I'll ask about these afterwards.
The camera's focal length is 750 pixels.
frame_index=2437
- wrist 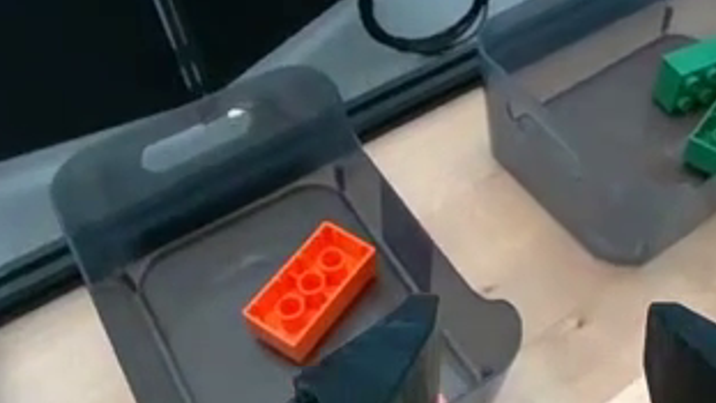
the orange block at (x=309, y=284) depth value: 15 in
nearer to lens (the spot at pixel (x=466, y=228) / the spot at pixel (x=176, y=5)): The spot at pixel (x=466, y=228)
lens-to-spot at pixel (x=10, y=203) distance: 63 in
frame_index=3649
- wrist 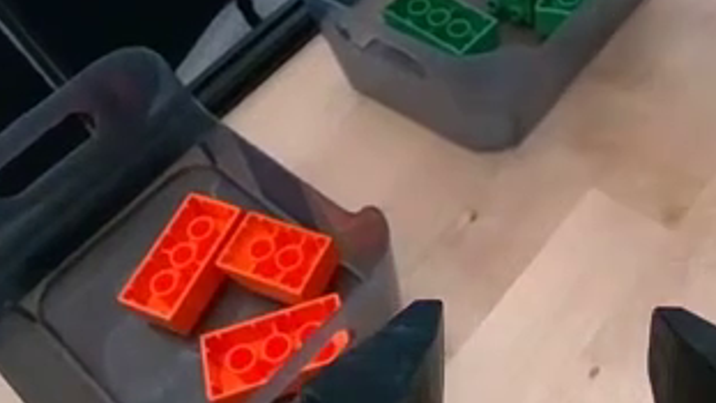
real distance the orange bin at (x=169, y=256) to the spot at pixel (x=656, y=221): 9 in
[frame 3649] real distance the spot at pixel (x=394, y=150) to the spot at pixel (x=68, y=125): 7 in
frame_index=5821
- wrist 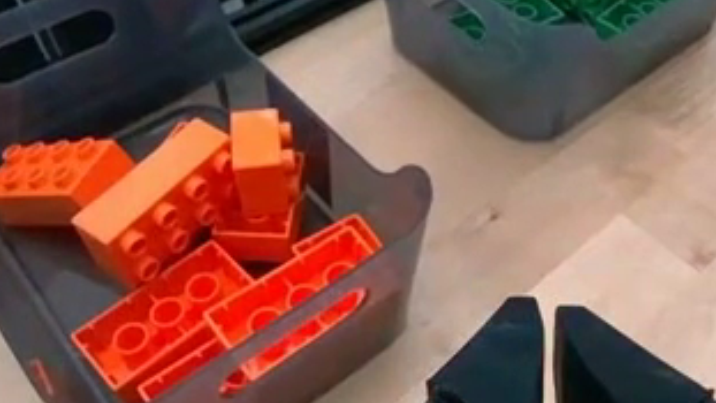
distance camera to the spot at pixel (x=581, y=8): 16 in
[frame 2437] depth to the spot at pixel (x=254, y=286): 16 in
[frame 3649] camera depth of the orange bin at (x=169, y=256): 15 in
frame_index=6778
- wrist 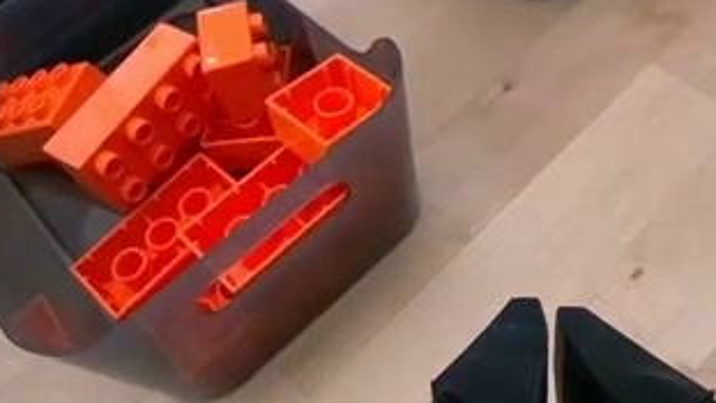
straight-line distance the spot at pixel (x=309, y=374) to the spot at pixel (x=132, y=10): 8 in
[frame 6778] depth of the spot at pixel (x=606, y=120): 12 in
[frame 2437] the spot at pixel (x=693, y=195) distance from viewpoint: 14 in
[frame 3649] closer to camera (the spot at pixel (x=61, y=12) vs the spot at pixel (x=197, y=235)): The spot at pixel (x=197, y=235)
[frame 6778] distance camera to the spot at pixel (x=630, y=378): 3 in
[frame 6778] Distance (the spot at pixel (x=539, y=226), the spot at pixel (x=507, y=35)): 4 in
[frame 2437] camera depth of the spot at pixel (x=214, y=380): 15 in
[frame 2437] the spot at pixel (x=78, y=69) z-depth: 60 in
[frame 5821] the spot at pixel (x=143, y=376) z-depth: 11 in
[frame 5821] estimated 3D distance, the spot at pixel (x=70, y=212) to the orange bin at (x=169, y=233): 2 in
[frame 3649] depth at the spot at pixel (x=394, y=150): 16 in
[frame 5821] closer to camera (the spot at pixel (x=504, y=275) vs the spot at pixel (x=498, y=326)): The spot at pixel (x=498, y=326)
